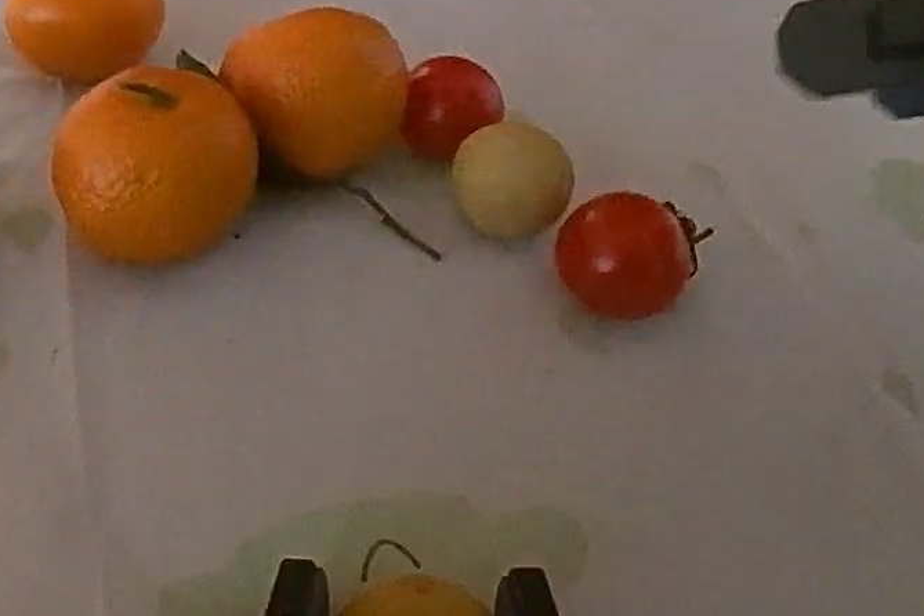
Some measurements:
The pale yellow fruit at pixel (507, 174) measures 2.6 cm across.
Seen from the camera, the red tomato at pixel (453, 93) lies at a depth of 18.4 cm.
